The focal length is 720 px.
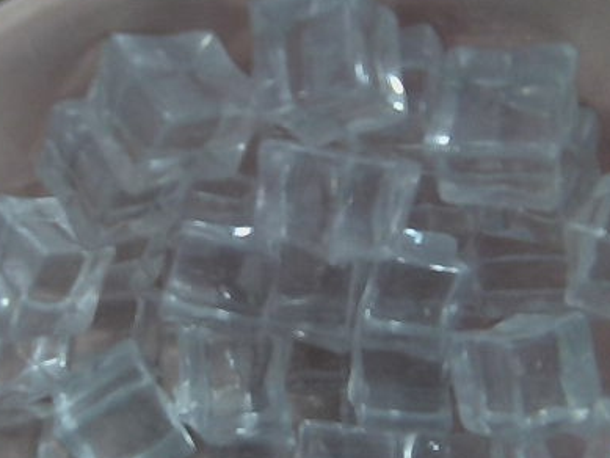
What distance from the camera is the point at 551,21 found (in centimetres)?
12.3

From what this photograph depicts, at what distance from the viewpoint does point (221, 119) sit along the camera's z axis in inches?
5.11

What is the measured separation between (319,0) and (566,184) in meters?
0.060

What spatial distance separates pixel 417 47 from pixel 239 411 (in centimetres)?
8.0

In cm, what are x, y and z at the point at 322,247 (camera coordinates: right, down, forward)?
(0.3, 0.4, 14.6)

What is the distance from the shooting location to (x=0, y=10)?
0.329ft

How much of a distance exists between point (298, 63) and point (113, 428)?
82 mm

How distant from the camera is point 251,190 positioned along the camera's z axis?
0.468 ft

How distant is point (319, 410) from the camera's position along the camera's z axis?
0.505 feet

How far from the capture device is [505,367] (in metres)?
0.151

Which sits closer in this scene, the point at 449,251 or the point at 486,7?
the point at 486,7

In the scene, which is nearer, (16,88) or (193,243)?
(16,88)

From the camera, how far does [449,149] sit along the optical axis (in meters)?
0.141

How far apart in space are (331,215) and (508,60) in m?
0.043

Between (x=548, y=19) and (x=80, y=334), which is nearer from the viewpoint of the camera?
(x=548, y=19)

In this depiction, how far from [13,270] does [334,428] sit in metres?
0.073

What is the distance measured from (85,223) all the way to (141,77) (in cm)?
3.3

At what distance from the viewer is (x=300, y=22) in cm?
12.5

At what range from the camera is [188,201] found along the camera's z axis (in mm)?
140

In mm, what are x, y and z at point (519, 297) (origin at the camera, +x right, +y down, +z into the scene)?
(43, 14, 152)

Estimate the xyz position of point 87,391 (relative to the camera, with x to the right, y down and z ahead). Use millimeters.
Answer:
(-45, 33, 145)
